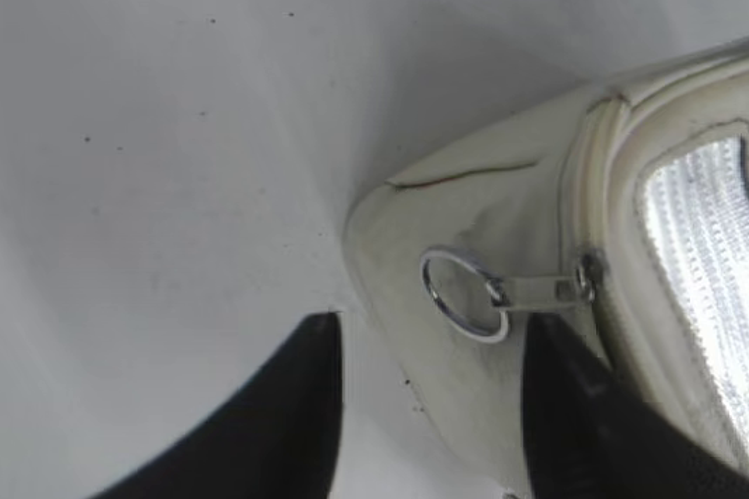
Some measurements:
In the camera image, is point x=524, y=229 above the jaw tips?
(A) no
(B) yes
(B)
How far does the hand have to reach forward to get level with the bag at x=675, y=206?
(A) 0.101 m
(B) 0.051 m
(B)
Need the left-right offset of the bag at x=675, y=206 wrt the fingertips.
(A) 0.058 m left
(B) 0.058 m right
(B)
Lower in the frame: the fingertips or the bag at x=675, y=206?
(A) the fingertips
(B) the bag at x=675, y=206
(A)
